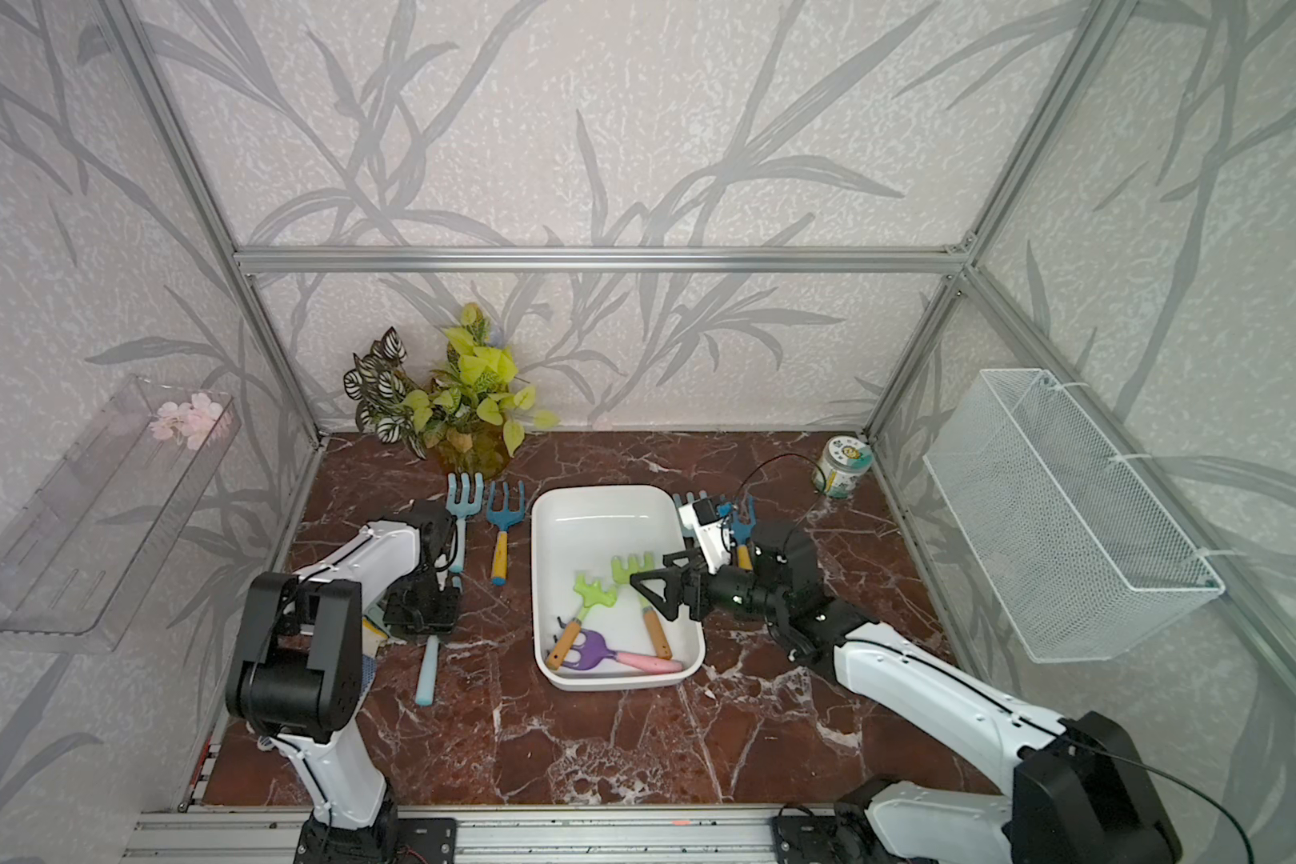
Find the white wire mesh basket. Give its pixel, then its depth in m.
(1055, 566), 0.787 m
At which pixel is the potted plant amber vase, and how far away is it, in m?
(469, 420), 1.008 m
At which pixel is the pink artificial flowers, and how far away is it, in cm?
(198, 420), 77.2 cm
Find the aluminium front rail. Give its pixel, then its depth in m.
(194, 852), 0.769 m
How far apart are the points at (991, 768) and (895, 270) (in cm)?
83.1
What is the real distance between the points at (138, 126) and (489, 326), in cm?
54.3
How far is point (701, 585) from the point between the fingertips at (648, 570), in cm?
11.0
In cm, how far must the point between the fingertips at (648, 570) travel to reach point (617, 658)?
17.8
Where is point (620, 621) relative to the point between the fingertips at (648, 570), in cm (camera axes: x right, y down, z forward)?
-2.5, 10.5, 15.2
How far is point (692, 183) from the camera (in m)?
0.896
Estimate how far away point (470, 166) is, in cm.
87.1
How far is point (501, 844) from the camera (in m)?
0.766
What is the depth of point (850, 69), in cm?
77.8
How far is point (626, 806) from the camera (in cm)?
78.7
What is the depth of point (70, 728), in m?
0.680
